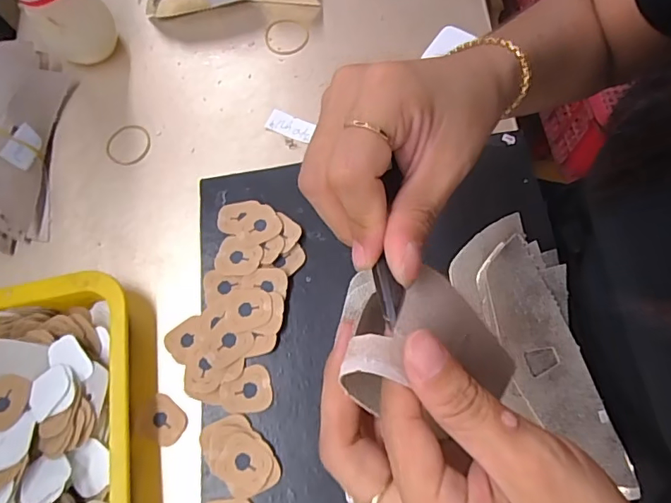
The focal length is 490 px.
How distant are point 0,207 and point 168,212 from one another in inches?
5.52

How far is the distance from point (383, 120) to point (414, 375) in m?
0.09

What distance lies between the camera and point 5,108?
45.8 cm

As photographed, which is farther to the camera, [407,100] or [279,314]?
[279,314]

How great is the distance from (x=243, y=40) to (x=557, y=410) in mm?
459

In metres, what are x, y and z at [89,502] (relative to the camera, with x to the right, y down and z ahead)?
(-0.178, 0.180, 0.385)

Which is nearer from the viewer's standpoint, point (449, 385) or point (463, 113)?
point (449, 385)

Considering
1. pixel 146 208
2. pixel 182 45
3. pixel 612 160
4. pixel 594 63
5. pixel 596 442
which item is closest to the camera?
pixel 612 160

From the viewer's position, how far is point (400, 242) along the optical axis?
0.19m

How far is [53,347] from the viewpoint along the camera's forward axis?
405 millimetres

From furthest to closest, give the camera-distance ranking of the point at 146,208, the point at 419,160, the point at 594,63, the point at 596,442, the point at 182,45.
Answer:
the point at 182,45 → the point at 146,208 → the point at 596,442 → the point at 594,63 → the point at 419,160

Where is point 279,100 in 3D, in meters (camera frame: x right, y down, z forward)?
(-0.058, -0.157, 0.494)

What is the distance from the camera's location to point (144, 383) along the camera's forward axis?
428 mm

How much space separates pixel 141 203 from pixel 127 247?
45 millimetres

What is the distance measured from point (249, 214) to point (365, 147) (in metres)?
0.27

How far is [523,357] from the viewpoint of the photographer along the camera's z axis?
365 millimetres

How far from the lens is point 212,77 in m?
0.51

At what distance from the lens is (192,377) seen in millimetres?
397

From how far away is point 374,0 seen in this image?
529 millimetres

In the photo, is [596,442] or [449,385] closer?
[449,385]

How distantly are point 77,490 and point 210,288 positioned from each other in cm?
17.2

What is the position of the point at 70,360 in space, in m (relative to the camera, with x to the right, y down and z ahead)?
(-0.206, 0.083, 0.403)

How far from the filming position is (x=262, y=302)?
41.0 centimetres
